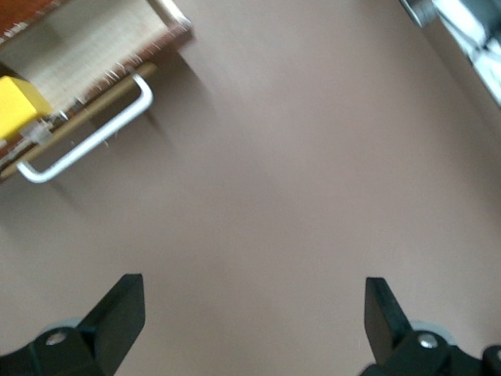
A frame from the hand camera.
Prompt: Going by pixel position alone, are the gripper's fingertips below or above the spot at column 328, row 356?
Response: Above.

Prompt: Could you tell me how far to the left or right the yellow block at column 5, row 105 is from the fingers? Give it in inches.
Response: Left 10.9 in.

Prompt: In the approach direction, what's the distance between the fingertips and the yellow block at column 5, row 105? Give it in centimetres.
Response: 24.1 cm.

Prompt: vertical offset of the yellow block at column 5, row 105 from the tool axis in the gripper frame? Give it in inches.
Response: Up 3.1 in.

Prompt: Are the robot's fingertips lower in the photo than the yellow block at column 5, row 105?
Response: Yes.

